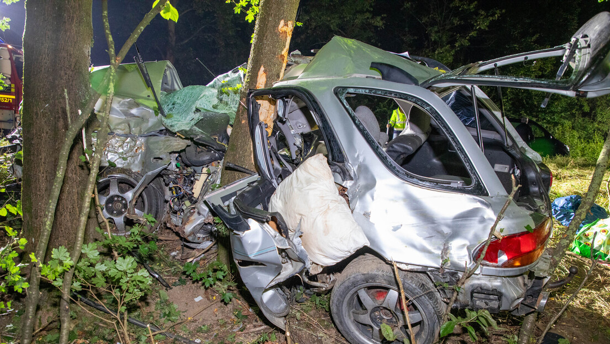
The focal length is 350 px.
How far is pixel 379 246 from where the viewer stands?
2344 millimetres

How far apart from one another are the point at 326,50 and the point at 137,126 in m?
2.69

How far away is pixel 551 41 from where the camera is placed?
40.4 ft

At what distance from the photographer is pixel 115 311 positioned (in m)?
2.89

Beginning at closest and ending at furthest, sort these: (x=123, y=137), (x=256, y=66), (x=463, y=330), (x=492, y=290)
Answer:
1. (x=492, y=290)
2. (x=463, y=330)
3. (x=256, y=66)
4. (x=123, y=137)

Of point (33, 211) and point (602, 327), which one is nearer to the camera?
point (33, 211)

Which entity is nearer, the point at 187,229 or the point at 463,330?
the point at 463,330

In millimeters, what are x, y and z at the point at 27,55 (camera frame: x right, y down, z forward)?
(-2005, -842, 2537)

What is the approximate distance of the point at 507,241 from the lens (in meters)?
2.23

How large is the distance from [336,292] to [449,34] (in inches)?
509

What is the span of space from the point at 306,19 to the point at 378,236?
12877 millimetres

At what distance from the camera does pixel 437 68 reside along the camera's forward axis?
12.4 ft

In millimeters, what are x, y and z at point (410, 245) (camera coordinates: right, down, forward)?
(695, 487, 2316)

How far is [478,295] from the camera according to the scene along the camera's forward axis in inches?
90.7

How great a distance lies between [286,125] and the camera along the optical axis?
11.4 ft

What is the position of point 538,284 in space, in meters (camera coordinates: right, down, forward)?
(1.64, 0.79, 2.45)

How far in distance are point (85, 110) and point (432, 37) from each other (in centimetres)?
1334

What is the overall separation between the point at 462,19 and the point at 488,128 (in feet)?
37.0

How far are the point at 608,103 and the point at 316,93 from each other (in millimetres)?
13274

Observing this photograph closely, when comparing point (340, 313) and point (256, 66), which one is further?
point (256, 66)

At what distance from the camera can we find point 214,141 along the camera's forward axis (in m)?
4.34

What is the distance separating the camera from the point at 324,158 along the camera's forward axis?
2545 mm

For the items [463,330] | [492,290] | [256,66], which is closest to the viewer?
[492,290]
